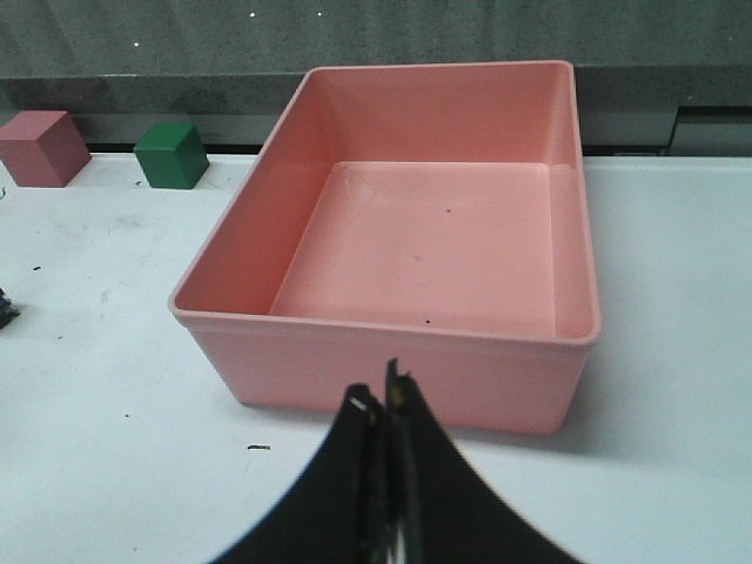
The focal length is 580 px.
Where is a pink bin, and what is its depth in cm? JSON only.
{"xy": [400, 342], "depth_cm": 31.3}
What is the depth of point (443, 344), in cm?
30.7
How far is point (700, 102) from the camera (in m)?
0.515
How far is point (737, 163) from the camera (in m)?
0.539
